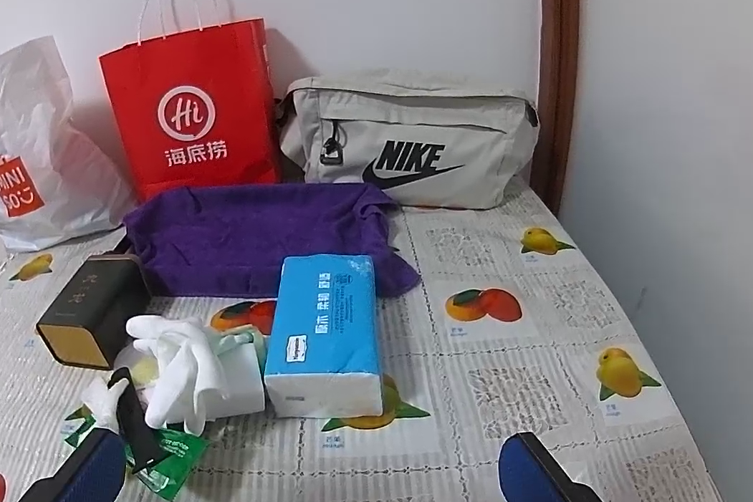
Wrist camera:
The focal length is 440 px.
<question>which is nearer, the purple towel at (x=222, y=241) or the blue tissue pack</question>
<answer>The blue tissue pack.</answer>
<question>Report the point-to-point distance between the blue tissue pack at (x=322, y=370) and the purple towel at (x=222, y=241).</question>
<answer>Approximately 31 cm.</answer>
<question>How wide should I open the fingers to get around the blue tissue pack?</question>
<answer>Approximately 8 cm.</answer>
